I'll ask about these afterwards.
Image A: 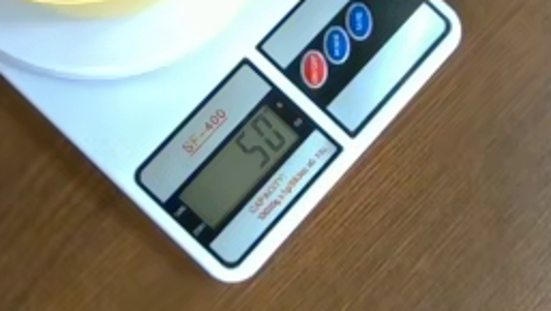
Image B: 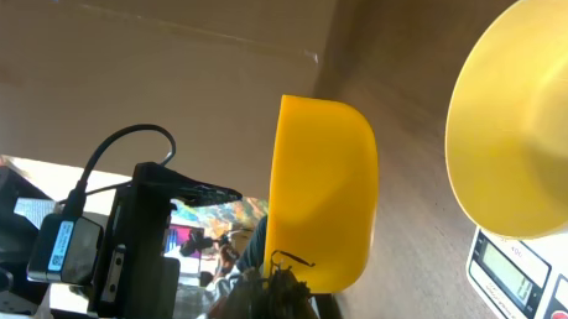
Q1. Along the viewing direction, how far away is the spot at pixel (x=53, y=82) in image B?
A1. 94.8 cm.

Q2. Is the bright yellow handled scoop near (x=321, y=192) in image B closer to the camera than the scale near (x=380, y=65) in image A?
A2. Yes.

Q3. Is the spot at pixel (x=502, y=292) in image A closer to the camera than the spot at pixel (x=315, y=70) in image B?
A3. Yes.

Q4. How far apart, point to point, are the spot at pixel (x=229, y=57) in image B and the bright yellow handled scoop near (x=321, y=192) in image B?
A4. 88.7 cm.

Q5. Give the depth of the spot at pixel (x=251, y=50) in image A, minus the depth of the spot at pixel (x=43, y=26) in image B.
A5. -61.0 cm.

